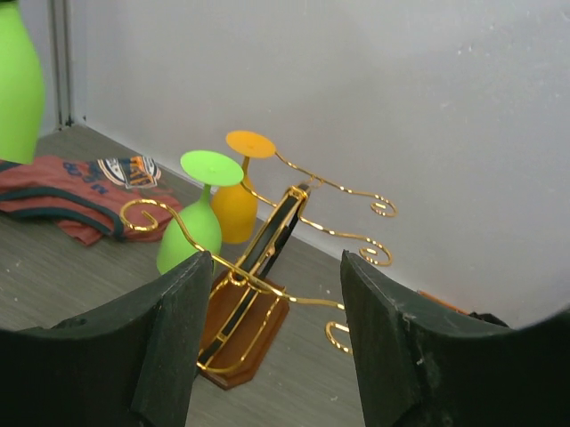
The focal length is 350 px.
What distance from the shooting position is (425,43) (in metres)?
0.548

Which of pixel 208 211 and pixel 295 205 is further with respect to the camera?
pixel 208 211

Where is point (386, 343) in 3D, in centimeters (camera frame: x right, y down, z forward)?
(2.6, 3.2, 8.7)

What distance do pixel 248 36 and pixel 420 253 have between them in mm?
548

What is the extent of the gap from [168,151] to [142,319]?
803 mm

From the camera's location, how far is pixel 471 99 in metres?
0.565

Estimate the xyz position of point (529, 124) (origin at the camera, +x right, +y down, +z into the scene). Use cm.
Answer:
(39.9, -15.0, 55.4)

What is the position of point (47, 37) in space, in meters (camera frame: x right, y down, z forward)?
(-0.492, -0.381, 0.733)

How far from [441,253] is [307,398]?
407 millimetres

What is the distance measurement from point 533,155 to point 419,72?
0.235 metres

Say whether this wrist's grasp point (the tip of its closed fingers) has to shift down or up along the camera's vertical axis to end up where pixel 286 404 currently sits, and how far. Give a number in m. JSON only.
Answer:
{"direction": "down", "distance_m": 0.253}

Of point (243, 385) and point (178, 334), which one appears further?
point (243, 385)

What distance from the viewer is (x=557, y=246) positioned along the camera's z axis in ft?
2.084

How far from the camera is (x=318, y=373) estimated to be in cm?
55.9

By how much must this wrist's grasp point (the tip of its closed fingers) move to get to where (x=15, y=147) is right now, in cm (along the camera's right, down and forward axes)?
(-20.0, -7.2, 11.5)

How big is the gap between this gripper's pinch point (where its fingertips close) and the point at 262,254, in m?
0.190

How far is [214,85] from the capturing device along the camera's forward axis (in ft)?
2.310

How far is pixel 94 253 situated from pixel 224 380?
0.307 m

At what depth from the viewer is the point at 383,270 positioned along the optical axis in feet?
2.605

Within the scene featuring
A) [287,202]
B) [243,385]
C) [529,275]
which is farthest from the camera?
[529,275]

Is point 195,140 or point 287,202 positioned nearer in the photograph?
point 287,202

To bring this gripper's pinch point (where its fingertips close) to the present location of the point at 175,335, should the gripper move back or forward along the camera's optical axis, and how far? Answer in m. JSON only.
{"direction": "back", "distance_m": 0.050}

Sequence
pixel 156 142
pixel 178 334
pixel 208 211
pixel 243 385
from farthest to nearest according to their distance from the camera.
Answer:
pixel 156 142
pixel 243 385
pixel 208 211
pixel 178 334

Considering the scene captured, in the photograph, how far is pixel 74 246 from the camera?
58.4cm

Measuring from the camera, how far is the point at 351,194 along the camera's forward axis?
720mm

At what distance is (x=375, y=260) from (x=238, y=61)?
504 mm

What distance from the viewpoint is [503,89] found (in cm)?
54.2
